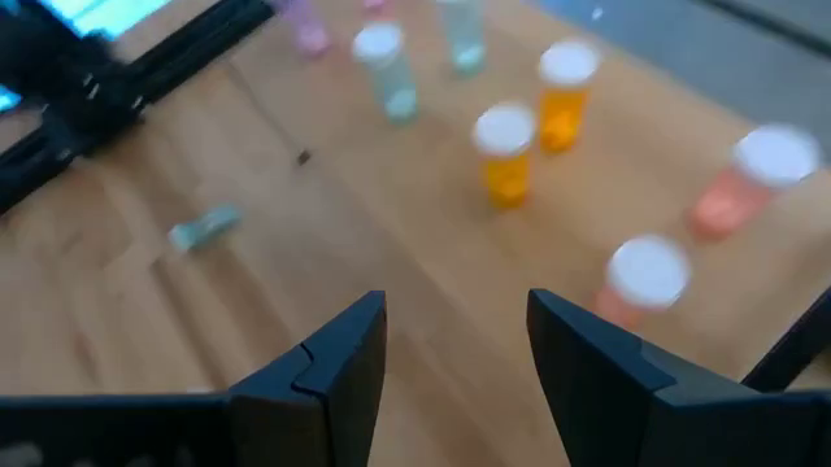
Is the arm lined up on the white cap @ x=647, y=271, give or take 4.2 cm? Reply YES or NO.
NO
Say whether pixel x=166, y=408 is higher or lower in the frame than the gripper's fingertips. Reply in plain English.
Pixel x=166, y=408 is lower in the frame.
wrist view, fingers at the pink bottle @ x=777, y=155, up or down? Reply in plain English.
In this camera frame, the fingers aim at the pink bottle @ x=777, y=155 once they move up.
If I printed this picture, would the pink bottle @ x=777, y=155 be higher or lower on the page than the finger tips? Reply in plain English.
In the picture, the pink bottle @ x=777, y=155 appears higher than the finger tips.
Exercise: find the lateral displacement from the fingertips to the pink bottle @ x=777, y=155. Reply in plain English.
The horizontal offset in the image from the tool tip to the pink bottle @ x=777, y=155 is 13.1 cm right.
